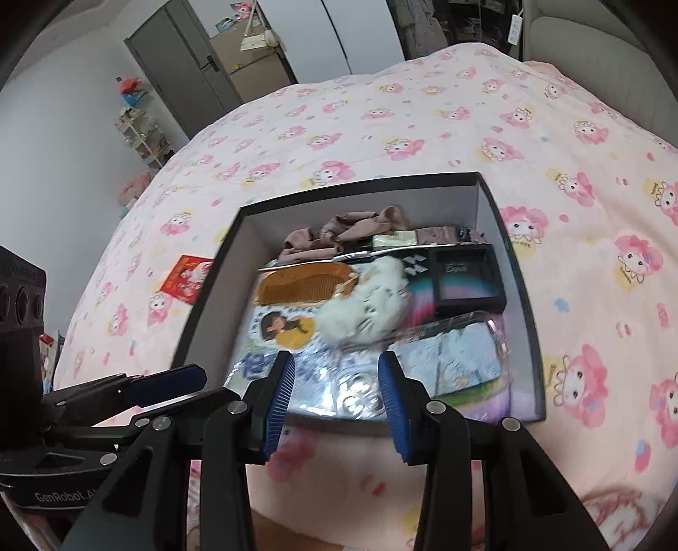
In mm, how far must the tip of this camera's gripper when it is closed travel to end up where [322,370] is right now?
112

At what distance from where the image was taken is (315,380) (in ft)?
0.759

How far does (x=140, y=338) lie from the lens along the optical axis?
39.1 cm

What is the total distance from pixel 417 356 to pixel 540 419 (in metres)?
0.114

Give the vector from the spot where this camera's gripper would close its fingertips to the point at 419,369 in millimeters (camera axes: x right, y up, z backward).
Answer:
(66, -27, -66)

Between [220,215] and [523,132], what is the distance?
663 millimetres

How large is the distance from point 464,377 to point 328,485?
0.165 meters

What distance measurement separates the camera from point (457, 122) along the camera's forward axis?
1.440 feet

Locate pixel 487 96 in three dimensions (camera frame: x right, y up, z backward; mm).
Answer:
(395, 503, -451)

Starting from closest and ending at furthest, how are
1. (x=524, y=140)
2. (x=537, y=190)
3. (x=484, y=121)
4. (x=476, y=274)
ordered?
(x=476, y=274), (x=537, y=190), (x=524, y=140), (x=484, y=121)

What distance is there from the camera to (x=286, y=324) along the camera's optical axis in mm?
274

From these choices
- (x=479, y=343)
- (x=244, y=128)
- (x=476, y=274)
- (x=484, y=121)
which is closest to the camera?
(x=479, y=343)

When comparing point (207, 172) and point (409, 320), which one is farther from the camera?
point (207, 172)

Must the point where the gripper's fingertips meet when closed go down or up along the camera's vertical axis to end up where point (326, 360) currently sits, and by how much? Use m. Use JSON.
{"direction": "down", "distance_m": 0.028}

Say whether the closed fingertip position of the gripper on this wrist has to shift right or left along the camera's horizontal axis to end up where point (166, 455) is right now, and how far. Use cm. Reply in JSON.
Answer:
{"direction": "left", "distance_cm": 5.0}

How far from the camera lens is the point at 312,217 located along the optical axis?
0.315 m

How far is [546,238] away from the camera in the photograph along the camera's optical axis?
0.248 meters

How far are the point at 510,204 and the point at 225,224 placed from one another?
507 millimetres

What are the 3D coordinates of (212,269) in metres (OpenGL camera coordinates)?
(-0.137, 0.023, -0.268)

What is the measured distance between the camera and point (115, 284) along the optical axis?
522mm

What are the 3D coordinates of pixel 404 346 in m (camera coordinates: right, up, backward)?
(0.058, -0.047, -0.210)

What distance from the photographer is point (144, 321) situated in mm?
408

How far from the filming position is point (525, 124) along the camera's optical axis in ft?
1.163

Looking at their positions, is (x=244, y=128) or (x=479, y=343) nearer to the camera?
(x=479, y=343)

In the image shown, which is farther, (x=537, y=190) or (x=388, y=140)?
(x=388, y=140)

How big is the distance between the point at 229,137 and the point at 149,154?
1777 millimetres

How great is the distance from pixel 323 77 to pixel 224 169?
1.382 metres
